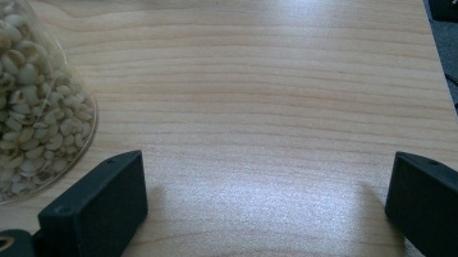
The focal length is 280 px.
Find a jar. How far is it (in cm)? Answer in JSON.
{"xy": [33, 108], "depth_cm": 8.5}
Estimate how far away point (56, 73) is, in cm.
9.2
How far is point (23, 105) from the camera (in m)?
0.08
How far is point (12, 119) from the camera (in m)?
0.08
